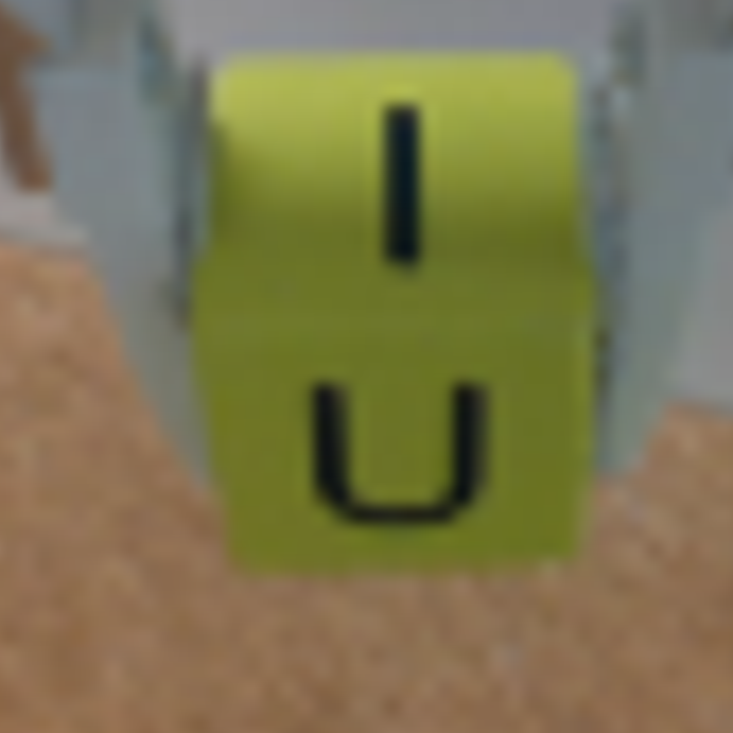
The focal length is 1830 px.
Point (8,654) appears at a camera distance of 13.9 inches.
The camera sees point (567,602) at a depth of 14.9 inches.
The straight-line distance between point (567,602) and point (61,654) is 4.0 inches.
Point (340,654) lies at roughly 14.3 inches from the camera.
From the viewpoint of this photo, point (427,689) is 14.1 inches away.
The distance from the camera to point (357,724) is 13.8 inches.
